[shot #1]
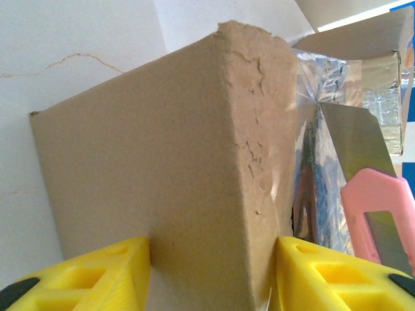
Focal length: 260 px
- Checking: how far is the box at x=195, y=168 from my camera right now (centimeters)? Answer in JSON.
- {"value_cm": 7.2}
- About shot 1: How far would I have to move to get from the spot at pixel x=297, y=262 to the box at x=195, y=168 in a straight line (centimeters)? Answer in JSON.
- {"value_cm": 3.9}
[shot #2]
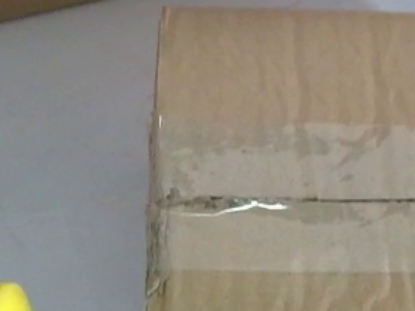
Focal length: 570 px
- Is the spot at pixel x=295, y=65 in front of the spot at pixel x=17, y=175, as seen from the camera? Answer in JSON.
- {"value": true}
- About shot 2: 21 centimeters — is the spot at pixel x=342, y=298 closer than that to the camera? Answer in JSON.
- {"value": true}
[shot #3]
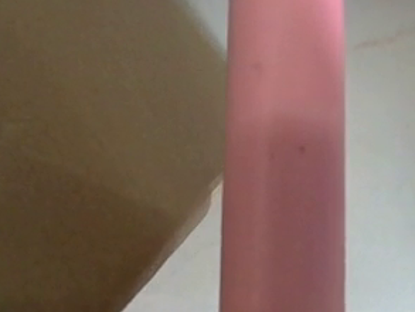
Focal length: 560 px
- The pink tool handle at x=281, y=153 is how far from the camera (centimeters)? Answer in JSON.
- {"value_cm": 5.8}
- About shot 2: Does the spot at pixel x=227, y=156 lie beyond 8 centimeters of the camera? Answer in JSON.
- {"value": true}
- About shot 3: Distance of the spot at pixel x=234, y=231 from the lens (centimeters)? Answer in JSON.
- {"value_cm": 5.9}
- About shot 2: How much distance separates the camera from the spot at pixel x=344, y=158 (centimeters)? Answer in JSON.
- {"value_cm": 17.0}
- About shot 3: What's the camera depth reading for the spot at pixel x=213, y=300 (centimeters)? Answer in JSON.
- {"value_cm": 21.5}
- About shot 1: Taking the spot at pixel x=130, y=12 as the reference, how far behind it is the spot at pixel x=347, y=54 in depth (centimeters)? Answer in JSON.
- {"value_cm": 9.0}
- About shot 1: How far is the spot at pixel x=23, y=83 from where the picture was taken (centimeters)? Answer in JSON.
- {"value_cm": 16.1}
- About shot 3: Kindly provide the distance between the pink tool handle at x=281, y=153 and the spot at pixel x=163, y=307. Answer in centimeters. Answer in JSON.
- {"value_cm": 17.3}
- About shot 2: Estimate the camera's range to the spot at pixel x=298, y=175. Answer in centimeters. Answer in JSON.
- {"value_cm": 16.9}
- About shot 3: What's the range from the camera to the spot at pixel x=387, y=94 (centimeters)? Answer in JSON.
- {"value_cm": 19.0}
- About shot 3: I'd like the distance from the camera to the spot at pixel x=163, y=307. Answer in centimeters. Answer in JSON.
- {"value_cm": 21.9}
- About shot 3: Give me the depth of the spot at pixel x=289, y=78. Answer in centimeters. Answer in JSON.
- {"value_cm": 5.9}
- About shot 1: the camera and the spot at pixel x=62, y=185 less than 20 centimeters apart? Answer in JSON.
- {"value": true}
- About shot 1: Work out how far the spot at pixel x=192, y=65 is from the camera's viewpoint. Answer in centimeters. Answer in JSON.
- {"value_cm": 6.5}
